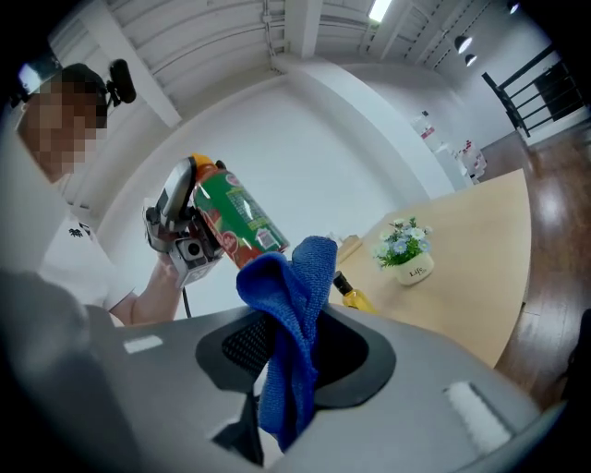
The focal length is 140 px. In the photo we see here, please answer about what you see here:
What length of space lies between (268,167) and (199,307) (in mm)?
1266

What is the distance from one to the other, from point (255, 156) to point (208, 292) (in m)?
1.16

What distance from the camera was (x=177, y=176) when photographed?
4.51 inches

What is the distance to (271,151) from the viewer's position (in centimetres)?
106.8

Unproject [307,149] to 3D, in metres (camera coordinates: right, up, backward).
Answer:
(0.092, 0.745, -1.098)

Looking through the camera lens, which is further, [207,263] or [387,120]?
[387,120]

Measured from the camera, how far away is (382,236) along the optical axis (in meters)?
0.38

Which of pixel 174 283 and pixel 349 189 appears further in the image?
pixel 349 189

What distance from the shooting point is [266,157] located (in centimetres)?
106.0

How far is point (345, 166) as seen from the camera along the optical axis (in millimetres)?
1115

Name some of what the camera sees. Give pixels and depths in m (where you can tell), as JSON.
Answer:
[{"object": "yellow bottle", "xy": [353, 292], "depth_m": 0.303}, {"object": "bunched cloth", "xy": [287, 314]}]

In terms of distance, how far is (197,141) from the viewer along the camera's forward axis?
3.347ft

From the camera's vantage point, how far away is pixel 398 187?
112.3 cm

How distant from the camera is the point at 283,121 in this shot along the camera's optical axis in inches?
43.55

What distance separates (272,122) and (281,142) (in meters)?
0.27

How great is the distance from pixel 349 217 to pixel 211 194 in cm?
108.8

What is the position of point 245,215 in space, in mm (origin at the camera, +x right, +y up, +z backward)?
(-43, 16, -111)

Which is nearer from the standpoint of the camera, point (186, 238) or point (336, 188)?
point (186, 238)
